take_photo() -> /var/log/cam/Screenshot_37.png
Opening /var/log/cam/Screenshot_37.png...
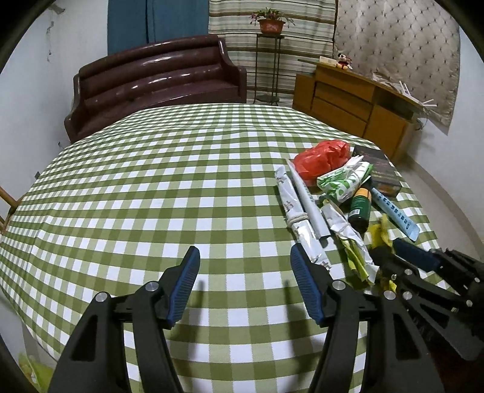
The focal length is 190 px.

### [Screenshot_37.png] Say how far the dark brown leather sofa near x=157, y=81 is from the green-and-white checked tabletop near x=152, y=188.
approx. 1.919 m

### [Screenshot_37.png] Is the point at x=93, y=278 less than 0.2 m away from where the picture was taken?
yes

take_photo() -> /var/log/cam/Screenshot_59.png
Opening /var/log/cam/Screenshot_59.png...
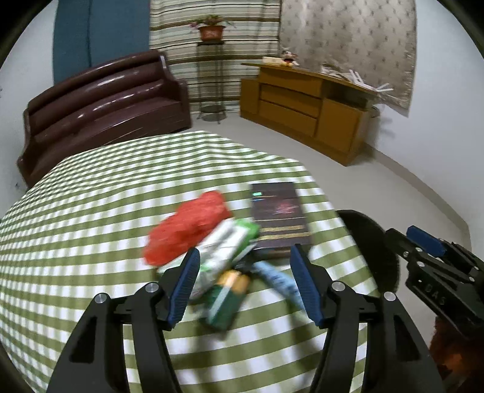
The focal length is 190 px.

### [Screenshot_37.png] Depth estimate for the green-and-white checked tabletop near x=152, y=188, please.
approx. 0.192 m

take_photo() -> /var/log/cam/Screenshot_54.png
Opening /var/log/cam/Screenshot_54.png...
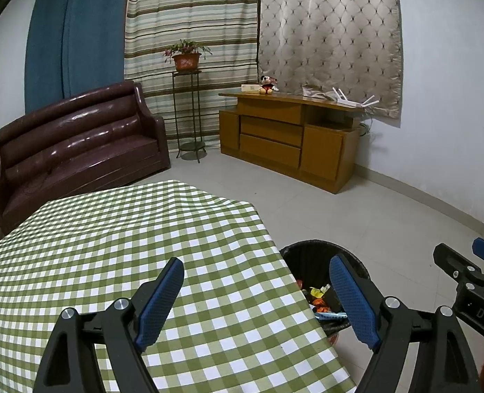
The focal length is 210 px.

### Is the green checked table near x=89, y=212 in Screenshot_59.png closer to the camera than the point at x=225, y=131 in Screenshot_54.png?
yes

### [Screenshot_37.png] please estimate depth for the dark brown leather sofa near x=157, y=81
approx. 1.450 m

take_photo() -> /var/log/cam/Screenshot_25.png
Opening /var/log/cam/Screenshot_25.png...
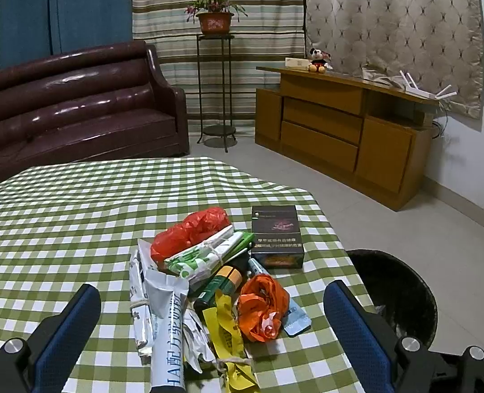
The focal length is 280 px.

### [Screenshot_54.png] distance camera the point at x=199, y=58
approx. 1.737 m

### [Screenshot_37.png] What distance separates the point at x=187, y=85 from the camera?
approx. 1.568 m

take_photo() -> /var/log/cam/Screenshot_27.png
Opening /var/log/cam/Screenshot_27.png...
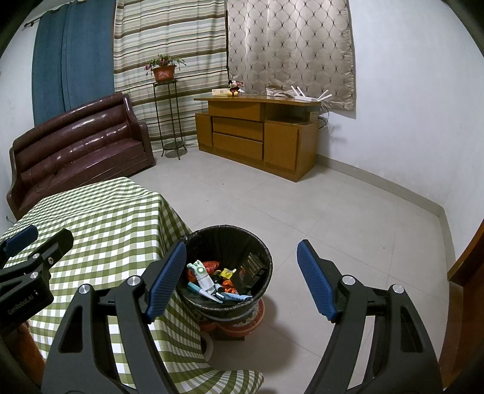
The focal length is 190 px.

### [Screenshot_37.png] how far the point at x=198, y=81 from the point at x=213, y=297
approx. 2.138 m

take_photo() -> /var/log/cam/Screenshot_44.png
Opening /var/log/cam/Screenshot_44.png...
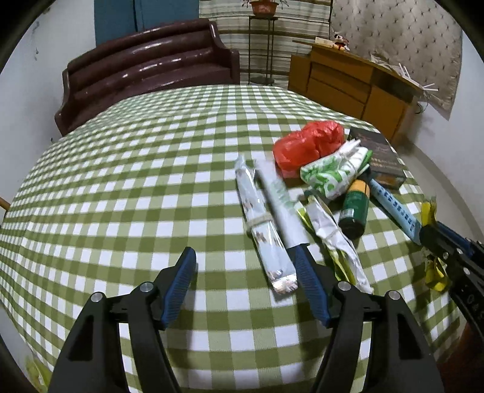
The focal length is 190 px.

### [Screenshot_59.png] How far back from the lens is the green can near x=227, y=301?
approx. 0.122 m

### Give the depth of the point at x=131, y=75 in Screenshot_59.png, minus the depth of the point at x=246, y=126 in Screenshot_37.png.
1.135 m

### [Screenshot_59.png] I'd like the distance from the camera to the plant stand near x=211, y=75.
approx. 1.745 m

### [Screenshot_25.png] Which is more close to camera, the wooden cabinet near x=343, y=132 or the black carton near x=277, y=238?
the black carton

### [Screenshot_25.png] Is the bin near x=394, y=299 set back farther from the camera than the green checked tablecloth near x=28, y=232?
yes

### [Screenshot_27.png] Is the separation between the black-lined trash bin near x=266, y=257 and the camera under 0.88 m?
yes

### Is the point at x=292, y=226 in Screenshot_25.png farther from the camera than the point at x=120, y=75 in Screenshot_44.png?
no

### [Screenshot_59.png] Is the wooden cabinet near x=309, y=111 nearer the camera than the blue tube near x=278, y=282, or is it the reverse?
the blue tube

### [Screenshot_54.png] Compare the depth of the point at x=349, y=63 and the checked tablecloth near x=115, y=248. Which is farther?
the point at x=349, y=63

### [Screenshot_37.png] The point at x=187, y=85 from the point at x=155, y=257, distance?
approx. 1.965 m

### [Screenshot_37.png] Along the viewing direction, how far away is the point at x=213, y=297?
approx. 0.116 m

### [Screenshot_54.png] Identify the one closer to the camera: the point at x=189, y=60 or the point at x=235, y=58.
the point at x=189, y=60

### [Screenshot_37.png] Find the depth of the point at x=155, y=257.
approx. 0.135 m

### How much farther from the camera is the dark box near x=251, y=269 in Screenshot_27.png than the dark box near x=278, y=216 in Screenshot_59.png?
0.188 m

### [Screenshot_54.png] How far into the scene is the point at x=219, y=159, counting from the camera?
approx. 2.104 m

